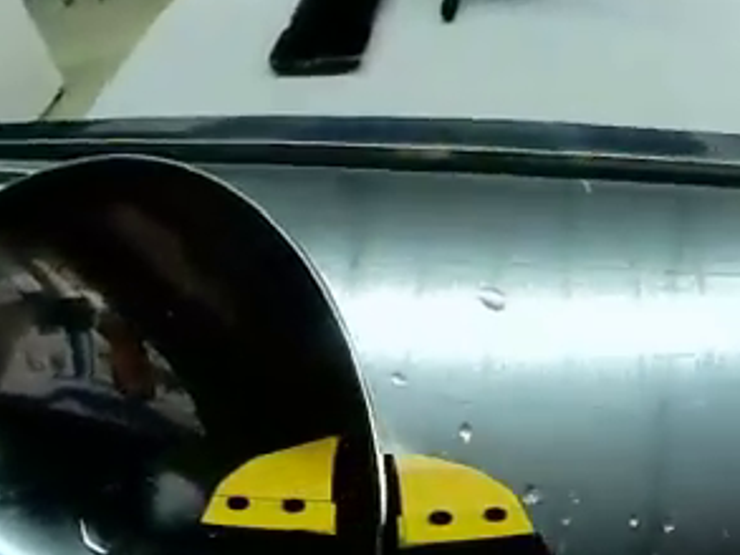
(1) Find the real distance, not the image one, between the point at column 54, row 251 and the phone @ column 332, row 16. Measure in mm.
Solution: roughly 326 mm
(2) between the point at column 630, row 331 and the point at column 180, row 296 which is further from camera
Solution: the point at column 630, row 331
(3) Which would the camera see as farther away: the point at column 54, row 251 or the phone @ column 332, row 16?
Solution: the phone @ column 332, row 16
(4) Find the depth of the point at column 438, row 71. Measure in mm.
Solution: roughly 351 mm
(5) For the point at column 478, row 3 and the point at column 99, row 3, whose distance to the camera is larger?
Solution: the point at column 99, row 3
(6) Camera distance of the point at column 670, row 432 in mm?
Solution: roughly 163 mm
